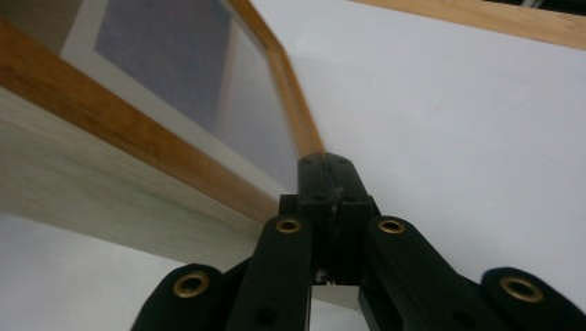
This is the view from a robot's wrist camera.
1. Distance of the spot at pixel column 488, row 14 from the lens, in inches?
Its depth is about 13.5 inches.
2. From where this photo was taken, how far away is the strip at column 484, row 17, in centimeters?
Depth: 34.1 centimeters.
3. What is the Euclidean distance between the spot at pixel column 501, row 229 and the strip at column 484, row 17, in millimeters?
approx 284 millimeters
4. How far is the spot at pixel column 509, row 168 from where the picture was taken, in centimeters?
It's roughly 19.7 centimeters from the lens.
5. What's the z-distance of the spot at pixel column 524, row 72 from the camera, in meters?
Around 0.249 meters.
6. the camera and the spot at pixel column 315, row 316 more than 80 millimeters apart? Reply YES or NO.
YES.
